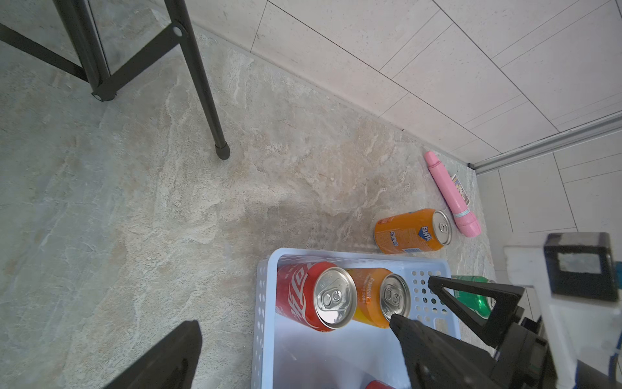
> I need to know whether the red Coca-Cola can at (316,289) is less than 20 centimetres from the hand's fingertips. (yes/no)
yes
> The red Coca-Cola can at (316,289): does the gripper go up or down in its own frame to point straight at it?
down
